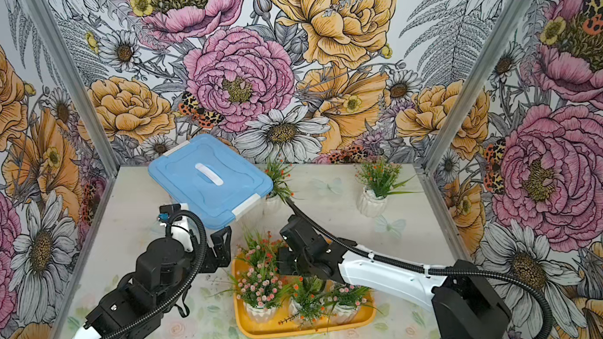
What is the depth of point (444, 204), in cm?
119.0
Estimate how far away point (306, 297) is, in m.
0.764
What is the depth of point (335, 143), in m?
1.206
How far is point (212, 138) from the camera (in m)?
1.071
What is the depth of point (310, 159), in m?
1.276
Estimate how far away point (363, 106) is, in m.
1.093
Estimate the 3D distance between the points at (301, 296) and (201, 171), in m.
0.455
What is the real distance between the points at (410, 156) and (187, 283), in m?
1.077
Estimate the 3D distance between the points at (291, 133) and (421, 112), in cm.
43.6
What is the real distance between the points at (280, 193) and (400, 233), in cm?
40.5
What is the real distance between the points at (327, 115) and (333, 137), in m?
0.097
